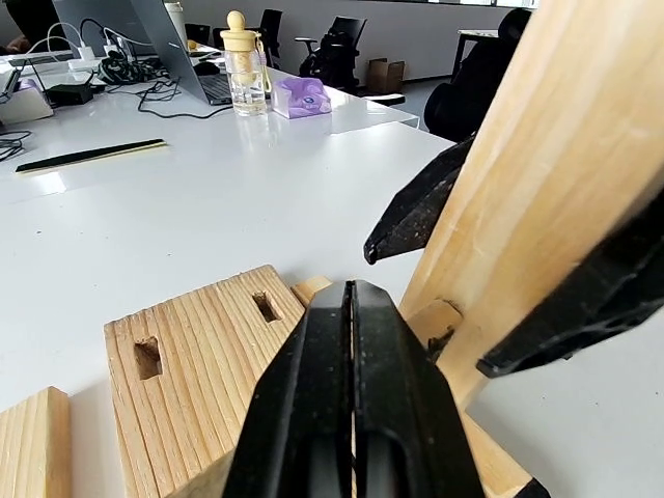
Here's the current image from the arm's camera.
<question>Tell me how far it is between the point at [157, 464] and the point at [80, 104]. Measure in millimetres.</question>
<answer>The straight-line distance between the point at [157, 464] and the point at [80, 104] is 877 mm.</answer>
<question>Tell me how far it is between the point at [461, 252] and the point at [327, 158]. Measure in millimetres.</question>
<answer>The straight-line distance between the point at [461, 252] and the point at [327, 158] is 476 mm.</answer>
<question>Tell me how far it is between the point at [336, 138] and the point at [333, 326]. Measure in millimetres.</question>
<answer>The straight-line distance between the point at [336, 138] and the point at [333, 326] is 597 mm.</answer>
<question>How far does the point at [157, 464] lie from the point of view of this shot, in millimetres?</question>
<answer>The point at [157, 464] appears at a camera distance of 156 mm.</answer>
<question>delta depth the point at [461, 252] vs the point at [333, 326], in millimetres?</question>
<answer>The point at [461, 252] is more remote from the camera than the point at [333, 326] by 21 mm.</answer>
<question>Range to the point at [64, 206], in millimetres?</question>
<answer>The point at [64, 206] lies at roughly 383 mm from the camera.</answer>
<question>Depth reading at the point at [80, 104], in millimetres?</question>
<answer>From the look of it, the point at [80, 104] is 705 mm from the camera.</answer>
